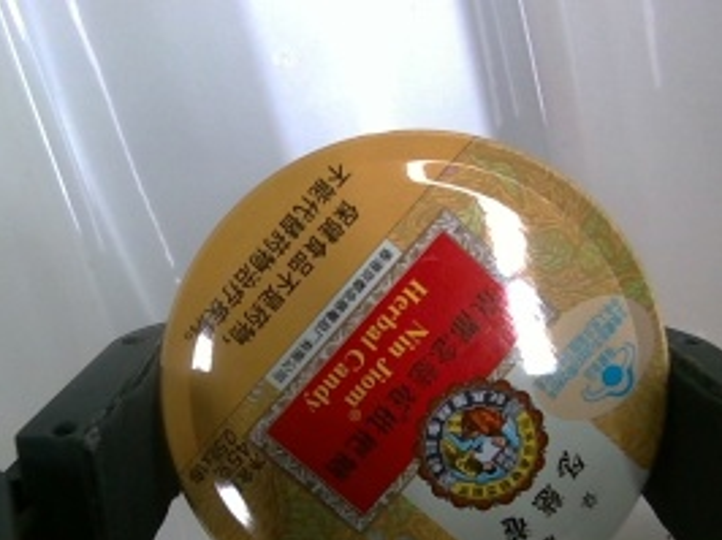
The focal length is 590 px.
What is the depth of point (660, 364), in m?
0.081
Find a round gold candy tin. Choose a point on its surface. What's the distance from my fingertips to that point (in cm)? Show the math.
Where the fingertips would meet: at (401, 359), depth ≈ 11.2 cm
Round gold candy tin: at (413, 359), depth ≈ 7.7 cm
Forward = object depth − fingertip depth = 7.7 − 11.2 = -3.5 cm
Right of the fingertips ≈ -0.1 cm
Down from the fingertips ≈ -0.2 cm
Total distance = √(forward² + right² + down²) = √((-3.5)² + (-0.1)² + (-0.2)²) = 3.5 cm
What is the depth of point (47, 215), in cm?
17.9
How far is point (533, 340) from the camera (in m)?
0.078
